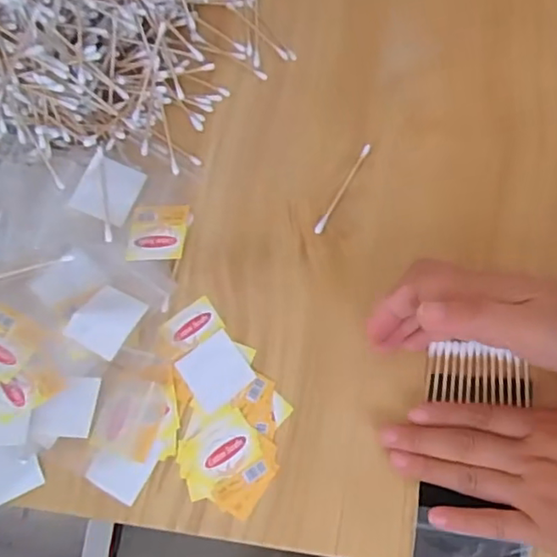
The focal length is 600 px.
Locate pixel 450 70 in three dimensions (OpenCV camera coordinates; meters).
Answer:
(0.121, -0.146, 0.420)

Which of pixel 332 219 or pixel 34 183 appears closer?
pixel 332 219

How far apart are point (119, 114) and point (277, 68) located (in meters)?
0.121

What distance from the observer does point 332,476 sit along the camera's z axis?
1.148 feet

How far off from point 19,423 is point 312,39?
1.096 ft

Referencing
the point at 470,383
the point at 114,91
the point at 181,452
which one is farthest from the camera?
the point at 114,91

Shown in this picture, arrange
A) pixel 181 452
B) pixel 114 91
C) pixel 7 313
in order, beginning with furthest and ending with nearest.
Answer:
pixel 114 91 → pixel 7 313 → pixel 181 452

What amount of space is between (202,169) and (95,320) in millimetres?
130

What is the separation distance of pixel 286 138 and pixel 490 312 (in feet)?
0.707

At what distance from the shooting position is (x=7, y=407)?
40.2cm

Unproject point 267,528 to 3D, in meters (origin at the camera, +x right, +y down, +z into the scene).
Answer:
(-0.006, 0.148, 0.352)

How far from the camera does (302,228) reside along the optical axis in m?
0.416

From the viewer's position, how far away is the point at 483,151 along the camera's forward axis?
400 mm

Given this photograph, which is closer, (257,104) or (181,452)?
(181,452)

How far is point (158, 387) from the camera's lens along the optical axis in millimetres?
400

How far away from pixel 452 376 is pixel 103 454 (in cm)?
22.4

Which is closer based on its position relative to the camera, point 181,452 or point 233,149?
point 181,452

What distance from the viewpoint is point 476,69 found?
0.417m

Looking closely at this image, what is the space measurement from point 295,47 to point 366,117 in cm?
8.5

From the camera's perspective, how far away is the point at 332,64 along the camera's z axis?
1.469ft

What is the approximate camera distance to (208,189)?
444mm

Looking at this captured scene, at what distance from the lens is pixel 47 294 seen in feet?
1.414

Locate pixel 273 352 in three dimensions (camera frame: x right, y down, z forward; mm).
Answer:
(-2, 48, 390)
